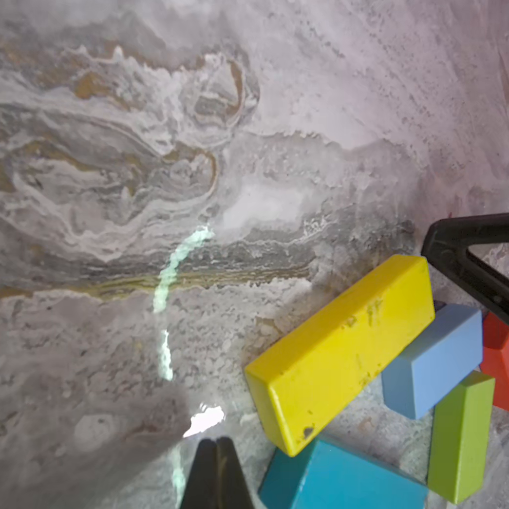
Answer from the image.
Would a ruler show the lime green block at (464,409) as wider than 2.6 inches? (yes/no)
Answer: no
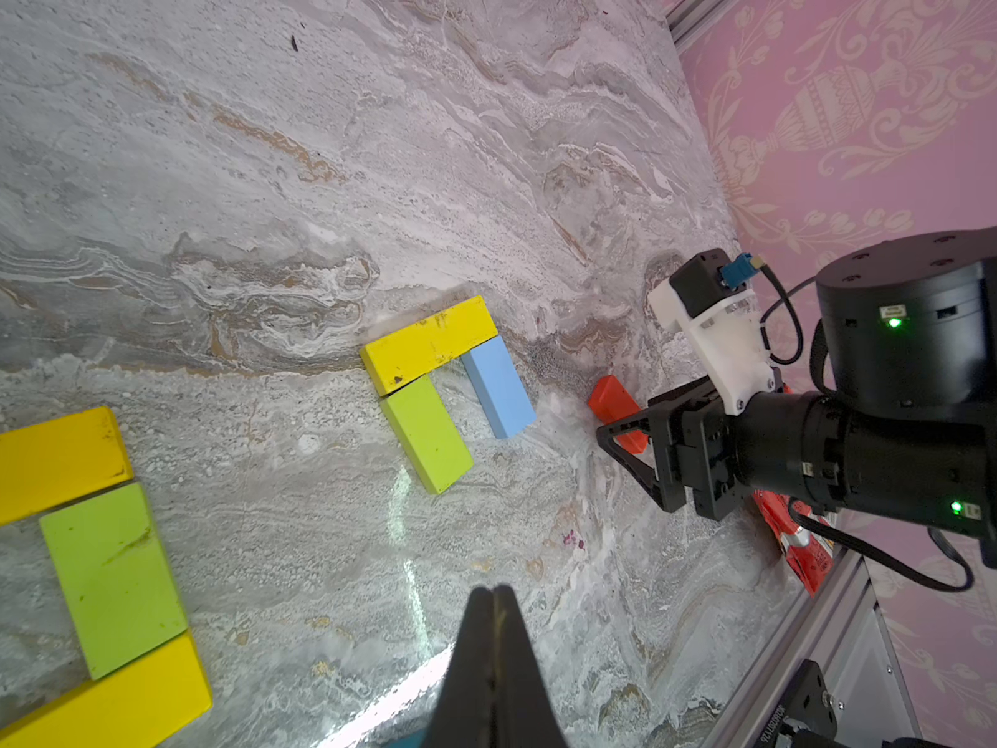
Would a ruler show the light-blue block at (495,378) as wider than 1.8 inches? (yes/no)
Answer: no
